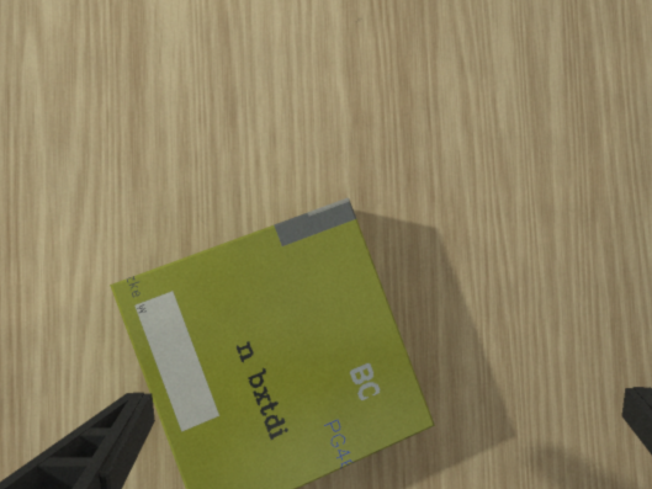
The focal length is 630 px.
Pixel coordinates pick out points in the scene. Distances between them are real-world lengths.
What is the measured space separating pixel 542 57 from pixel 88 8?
17.6cm

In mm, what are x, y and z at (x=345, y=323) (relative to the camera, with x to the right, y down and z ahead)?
(6, 26, 208)

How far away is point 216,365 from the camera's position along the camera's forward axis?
200 millimetres

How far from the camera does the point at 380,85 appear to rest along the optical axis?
241mm

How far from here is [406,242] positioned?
239mm

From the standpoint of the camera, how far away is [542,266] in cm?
24.8

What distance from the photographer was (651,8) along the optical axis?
0.263 m

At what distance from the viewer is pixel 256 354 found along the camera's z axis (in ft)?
0.664

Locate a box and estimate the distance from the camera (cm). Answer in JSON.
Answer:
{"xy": [273, 360], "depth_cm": 20.3}

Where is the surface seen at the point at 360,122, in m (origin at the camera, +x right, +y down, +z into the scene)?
(0.013, -0.047, 0.239)

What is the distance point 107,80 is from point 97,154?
27 millimetres

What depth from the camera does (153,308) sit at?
19.8cm

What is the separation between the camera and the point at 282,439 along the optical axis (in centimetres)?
20.2
